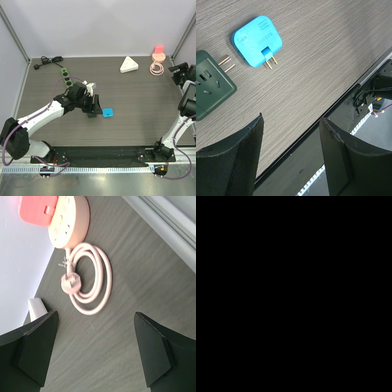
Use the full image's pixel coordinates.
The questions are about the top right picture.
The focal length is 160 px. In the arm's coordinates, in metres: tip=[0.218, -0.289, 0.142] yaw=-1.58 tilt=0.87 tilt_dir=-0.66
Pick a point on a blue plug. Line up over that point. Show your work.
Blue plug: at (256, 41)
Where the gripper would land: (245, 95)
Error right in the image ~ 0.015 m
Error up in the image ~ 0.080 m
Image right, in the arm's axes = (cos(yaw), sin(yaw)) = (cos(-1.58), sin(-1.58)) = (-0.009, -1.000)
Image up, in the arm's axes = (-sin(yaw), cos(yaw)) = (1.000, -0.009)
Move = error right * image right + error up * image up = 0.015 * (-0.009, -1.000) + 0.080 * (1.000, -0.009) = (0.080, -0.016) m
New position = tip + move = (0.218, -0.289) + (0.080, -0.016) = (0.298, -0.305) m
Length of the move = sqrt(0.080**2 + (-0.016)**2) = 0.082 m
Already lined up (within 0.02 m)? 0.082 >= 0.02, so no
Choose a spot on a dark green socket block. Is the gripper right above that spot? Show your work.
Dark green socket block: at (199, 83)
Where the gripper would land: (245, 95)
Error right in the image ~ -0.065 m
Error up in the image ~ 0.029 m
Image right, in the arm's axes = (cos(yaw), sin(yaw)) = (cos(-1.58), sin(-1.58)) = (-0.009, -1.000)
Image up, in the arm's axes = (-sin(yaw), cos(yaw)) = (1.000, -0.009)
Move = error right * image right + error up * image up = -0.065 * (-0.009, -1.000) + 0.029 * (1.000, -0.009) = (0.030, 0.065) m
New position = tip + move = (0.218, -0.289) + (0.030, 0.065) = (0.248, -0.224) m
Length of the move = sqrt(0.030**2 + 0.065**2) = 0.072 m
Lined up (within 0.02 m)? 0.072 >= 0.02, so no
